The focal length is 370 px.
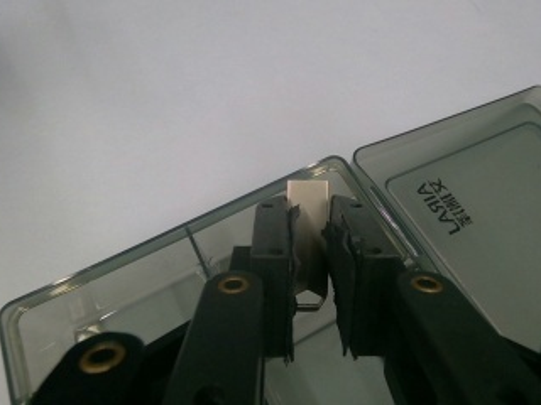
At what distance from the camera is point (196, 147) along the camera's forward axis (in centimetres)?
20.0

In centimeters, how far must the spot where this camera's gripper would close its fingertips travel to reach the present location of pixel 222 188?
8.5

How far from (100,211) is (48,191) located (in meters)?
0.032

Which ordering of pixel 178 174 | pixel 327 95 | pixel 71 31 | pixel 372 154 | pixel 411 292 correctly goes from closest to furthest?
pixel 411 292 → pixel 372 154 → pixel 178 174 → pixel 327 95 → pixel 71 31

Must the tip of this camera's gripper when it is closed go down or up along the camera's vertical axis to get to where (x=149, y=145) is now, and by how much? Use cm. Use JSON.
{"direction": "up", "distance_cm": 3.7}

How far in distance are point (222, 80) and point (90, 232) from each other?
11.5cm

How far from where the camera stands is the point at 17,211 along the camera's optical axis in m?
0.184

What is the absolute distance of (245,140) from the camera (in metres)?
0.202

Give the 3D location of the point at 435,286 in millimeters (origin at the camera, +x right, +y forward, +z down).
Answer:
(30, 67, 15)

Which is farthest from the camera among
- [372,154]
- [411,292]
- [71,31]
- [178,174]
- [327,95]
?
[71,31]

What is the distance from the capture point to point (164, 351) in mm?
62

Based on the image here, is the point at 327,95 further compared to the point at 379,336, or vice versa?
the point at 327,95

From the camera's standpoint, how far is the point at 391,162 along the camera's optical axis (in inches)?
6.72

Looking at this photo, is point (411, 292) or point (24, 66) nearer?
point (411, 292)

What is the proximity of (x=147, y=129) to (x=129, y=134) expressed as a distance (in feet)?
0.034

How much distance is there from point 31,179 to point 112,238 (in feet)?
0.196

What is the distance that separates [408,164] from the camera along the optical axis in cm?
17.1

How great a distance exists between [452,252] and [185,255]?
0.385 ft

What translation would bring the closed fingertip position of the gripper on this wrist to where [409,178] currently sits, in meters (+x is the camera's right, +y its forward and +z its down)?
(0.053, 0.056, -0.018)

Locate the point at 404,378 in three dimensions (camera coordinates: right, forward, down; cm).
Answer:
(2.4, 6.5, 3.2)

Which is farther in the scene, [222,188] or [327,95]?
[327,95]

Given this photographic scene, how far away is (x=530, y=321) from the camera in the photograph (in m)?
0.146

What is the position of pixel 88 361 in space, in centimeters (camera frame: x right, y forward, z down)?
(-2.7, 5.5, 2.4)

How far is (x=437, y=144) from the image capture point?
0.583 ft

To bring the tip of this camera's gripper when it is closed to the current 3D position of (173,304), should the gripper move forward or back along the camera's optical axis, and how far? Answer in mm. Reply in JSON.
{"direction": "forward", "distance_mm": 47}

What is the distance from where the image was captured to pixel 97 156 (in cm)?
19.9

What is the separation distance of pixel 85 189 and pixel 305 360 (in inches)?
5.34
